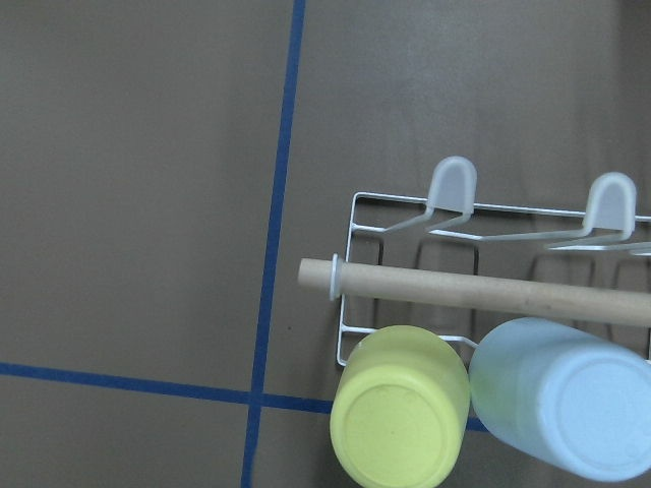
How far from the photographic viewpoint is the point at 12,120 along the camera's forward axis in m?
0.405

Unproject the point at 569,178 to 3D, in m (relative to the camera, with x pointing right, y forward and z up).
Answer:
(0.185, 0.360, 0.049)

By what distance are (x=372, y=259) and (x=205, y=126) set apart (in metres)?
0.176

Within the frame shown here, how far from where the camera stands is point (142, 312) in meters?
0.381

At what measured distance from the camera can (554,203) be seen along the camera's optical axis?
0.359 metres

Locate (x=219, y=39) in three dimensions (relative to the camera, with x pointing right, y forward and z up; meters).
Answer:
(-0.090, 0.394, 0.171)

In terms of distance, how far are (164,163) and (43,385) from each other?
20.8 centimetres

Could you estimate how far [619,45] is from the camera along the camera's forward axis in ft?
1.196

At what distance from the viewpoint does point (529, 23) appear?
372 mm

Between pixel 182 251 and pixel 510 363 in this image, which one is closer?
pixel 510 363

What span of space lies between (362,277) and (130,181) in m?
0.273

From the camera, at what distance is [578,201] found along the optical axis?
1.173 feet

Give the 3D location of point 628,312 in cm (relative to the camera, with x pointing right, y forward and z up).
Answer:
(11.8, 18.4, -2.7)

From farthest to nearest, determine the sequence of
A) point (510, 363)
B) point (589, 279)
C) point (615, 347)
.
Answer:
point (589, 279)
point (510, 363)
point (615, 347)

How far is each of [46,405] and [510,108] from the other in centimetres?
44.2

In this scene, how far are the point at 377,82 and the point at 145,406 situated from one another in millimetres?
319

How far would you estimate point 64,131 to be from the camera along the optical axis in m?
0.400

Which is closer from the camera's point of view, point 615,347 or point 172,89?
point 615,347

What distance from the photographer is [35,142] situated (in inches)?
15.82

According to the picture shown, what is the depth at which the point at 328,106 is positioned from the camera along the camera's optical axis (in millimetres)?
381

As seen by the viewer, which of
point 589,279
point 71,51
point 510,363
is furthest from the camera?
point 71,51

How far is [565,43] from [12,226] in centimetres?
47.6
